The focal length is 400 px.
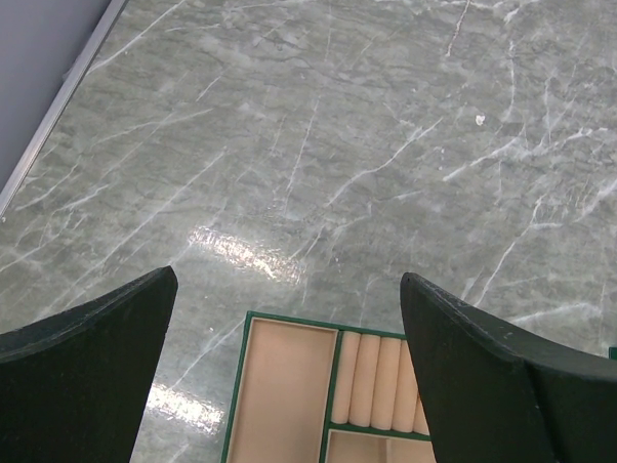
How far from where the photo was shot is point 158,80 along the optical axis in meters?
0.331

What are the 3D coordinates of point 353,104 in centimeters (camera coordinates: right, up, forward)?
(3.8, 10.9, 34.6)

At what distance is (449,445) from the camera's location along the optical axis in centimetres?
9.9

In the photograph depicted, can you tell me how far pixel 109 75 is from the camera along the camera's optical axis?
32.7cm

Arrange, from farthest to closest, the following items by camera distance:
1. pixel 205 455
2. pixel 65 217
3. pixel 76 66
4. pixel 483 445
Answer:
pixel 76 66, pixel 65 217, pixel 205 455, pixel 483 445

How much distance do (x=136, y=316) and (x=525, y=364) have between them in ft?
0.323

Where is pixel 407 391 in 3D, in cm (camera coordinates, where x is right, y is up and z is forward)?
(7.0, -11.3, 28.3)

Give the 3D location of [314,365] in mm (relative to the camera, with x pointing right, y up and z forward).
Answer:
(4, -100, 300)

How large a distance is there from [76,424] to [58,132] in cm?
29.8

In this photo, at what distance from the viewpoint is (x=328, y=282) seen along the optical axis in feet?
1.028

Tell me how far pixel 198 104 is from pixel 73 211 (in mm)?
130

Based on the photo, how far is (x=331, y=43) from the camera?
35.5 centimetres

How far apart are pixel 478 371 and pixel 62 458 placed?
0.288 ft

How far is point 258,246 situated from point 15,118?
0.728 feet

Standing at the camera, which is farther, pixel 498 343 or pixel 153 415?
pixel 153 415

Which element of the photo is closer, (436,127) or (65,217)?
(65,217)

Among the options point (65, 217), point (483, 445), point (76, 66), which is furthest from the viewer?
point (76, 66)

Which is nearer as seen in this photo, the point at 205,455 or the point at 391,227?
the point at 205,455

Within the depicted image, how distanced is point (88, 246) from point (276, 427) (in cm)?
19.4

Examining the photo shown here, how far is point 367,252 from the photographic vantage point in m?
0.321

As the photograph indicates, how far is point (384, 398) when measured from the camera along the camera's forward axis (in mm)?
280

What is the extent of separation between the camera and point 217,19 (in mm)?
348

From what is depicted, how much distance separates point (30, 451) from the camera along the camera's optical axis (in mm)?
72
